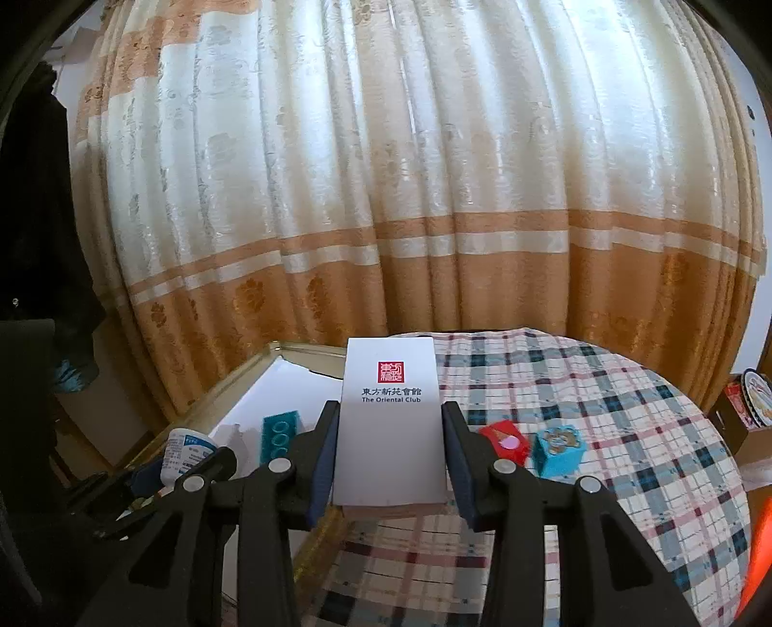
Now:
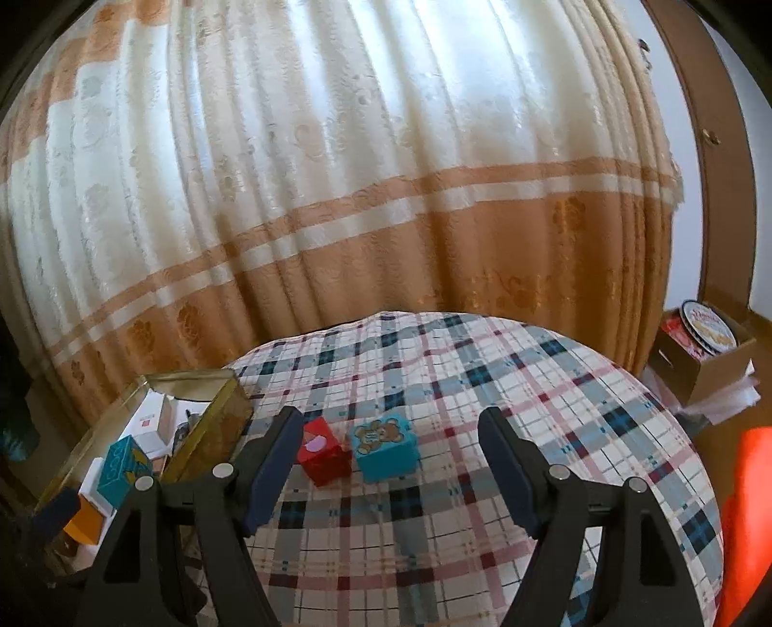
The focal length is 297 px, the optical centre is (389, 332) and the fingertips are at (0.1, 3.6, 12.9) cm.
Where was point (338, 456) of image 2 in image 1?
[526, 454]
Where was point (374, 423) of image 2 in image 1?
[557, 430]
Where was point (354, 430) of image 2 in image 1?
[541, 434]
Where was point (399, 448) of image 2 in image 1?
[577, 453]
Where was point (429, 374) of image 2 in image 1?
[576, 394]
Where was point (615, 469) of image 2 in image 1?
[699, 489]
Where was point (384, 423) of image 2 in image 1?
[564, 431]
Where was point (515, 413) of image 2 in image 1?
[640, 438]
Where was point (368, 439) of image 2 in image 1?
[554, 442]
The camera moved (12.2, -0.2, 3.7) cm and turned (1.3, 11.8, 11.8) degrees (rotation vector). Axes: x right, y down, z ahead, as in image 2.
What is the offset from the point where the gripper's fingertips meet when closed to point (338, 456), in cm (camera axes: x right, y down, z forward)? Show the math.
In image 1: (526, 454)
Lens distortion: too large to triangulate
Depth by eye ~ 19.3 cm
Right of the camera ~ -3.5 cm
Down from the camera ~ 8.7 cm
Offset = (right, down, depth) - fingertips = (-3.5, 8.7, 19.3) - (0.1, 3.6, 12.9) = (-3.6, 5.1, 6.4) cm
Between the fingers? no
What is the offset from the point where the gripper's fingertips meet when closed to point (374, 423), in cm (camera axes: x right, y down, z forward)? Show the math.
In image 1: (557, 430)
Lens distortion: too large to triangulate
Depth by eye ~ 20.4 cm
Right of the camera ~ -1.1 cm
Down from the camera ~ 6.5 cm
Offset = (right, down, depth) - fingertips = (-1.1, 6.5, 20.4) - (0.1, 3.6, 12.9) = (-1.2, 2.9, 7.5) cm
Between the fingers? no
